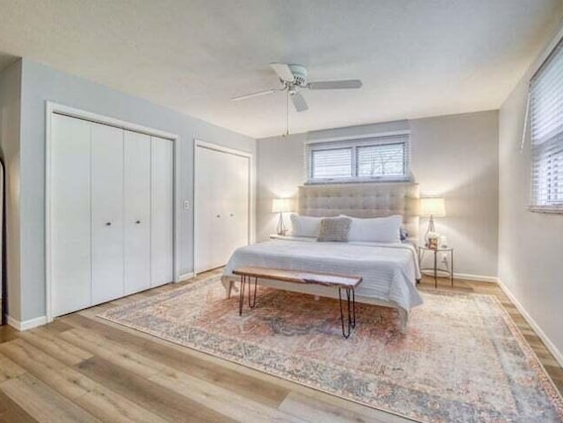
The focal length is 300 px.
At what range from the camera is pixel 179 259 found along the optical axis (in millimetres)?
4392

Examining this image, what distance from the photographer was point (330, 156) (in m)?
5.53

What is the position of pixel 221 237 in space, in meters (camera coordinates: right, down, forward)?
(-1.09, 0.46, 5.33)

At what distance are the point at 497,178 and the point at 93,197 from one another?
5325 millimetres

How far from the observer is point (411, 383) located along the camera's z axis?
1963 millimetres

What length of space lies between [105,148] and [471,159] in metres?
4.98

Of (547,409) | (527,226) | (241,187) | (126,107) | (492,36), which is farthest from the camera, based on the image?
(241,187)

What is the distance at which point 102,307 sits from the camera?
3.31m

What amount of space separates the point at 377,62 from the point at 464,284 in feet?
10.8

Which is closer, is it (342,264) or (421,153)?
(342,264)

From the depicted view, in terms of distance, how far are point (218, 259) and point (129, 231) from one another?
6.06 feet

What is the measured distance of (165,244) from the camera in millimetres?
4230

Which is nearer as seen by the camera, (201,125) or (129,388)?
(129,388)

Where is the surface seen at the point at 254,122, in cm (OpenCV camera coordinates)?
(-45, -147, 493)

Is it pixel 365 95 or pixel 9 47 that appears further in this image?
pixel 365 95

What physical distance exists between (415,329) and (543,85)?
7.90ft

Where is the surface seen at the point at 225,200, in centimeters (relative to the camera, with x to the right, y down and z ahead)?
(-103, -20, 538)

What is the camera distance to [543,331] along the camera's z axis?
261 centimetres

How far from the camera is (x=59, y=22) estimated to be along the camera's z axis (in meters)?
2.17

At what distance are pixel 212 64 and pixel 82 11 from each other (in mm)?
1103

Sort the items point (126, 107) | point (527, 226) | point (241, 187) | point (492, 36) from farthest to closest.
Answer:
1. point (241, 187)
2. point (126, 107)
3. point (527, 226)
4. point (492, 36)

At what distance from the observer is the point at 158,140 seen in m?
4.09

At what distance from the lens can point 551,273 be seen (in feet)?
8.12
